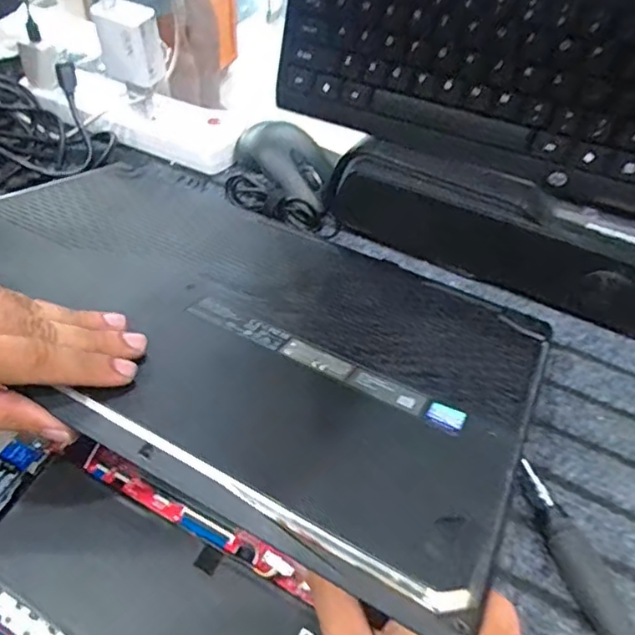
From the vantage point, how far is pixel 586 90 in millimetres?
397

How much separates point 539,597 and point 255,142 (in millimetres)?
415

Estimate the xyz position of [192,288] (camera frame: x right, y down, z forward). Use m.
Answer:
(-0.080, -0.019, 0.374)

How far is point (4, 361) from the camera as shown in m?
0.239

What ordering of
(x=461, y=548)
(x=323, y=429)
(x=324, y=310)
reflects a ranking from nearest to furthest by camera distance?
(x=461, y=548) → (x=323, y=429) → (x=324, y=310)

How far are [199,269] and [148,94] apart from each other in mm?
259

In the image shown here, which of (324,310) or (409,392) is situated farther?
(324,310)

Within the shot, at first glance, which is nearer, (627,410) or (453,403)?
(453,403)

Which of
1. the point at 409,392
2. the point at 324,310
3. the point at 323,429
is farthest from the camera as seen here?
the point at 324,310

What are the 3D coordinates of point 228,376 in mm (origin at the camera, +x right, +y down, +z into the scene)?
(-48, 30, 315)

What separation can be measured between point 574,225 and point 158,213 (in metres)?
0.298

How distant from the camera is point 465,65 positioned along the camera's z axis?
417 millimetres

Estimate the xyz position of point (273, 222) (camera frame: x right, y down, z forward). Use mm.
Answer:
(-38, -79, 501)

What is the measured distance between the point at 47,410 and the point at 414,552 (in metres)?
0.167

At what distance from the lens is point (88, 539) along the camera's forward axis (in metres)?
0.326

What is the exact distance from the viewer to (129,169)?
550 millimetres

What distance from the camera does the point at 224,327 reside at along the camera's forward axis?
0.345m

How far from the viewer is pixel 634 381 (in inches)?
17.70

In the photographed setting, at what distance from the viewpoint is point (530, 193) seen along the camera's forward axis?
440mm

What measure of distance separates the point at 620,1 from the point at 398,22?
0.131 metres

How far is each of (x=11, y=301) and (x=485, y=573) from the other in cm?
23.2

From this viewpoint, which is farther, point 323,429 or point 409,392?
point 409,392

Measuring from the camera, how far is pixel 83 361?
0.863 feet
